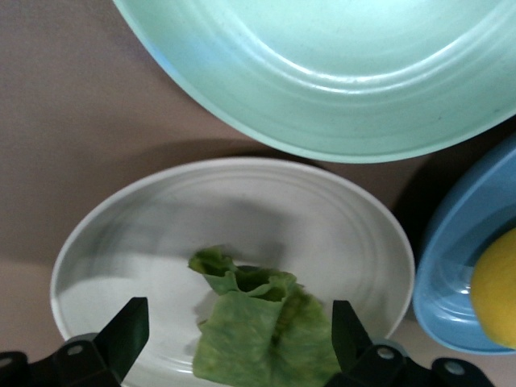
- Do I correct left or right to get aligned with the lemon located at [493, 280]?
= right
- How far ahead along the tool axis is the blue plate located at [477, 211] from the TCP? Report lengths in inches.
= 0.7
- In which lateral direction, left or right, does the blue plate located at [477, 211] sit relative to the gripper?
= right
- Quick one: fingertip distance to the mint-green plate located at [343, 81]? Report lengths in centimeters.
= 12.4
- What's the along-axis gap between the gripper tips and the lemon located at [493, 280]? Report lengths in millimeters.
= 17
